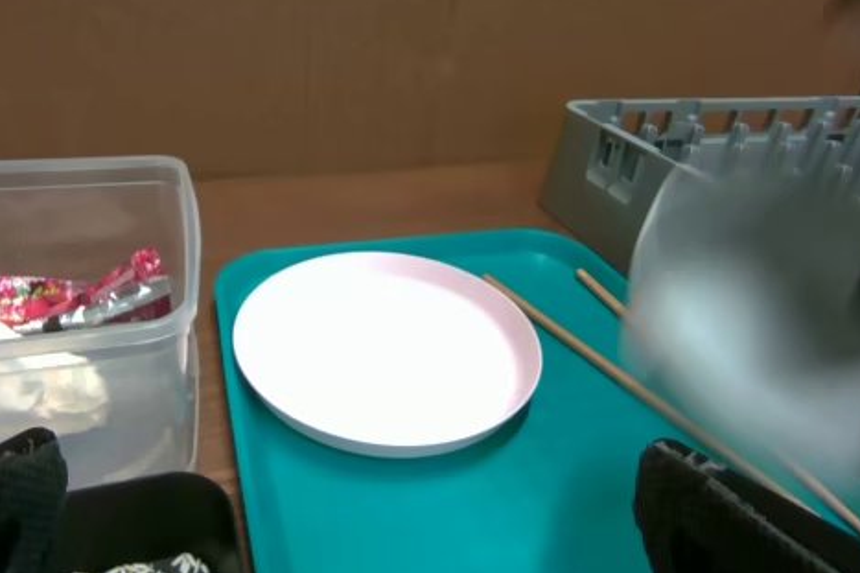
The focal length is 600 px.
Image up/down needed from the gripper axis for the teal tray at pixel 501,509:
down
tool tip to the pale pink plate at pixel 385,349 along axis (centimeters):
24.0
sideways offset of the teal tray at pixel 501,509 from fingertips (centimeters; count left as positive):
-7.2
hand lateral shift for the pale pink plate at pixel 385,349 (centimeters; count left as positive):
-2.0
measured depth of the teal tray at pixel 501,509 (centimeters):
28.7
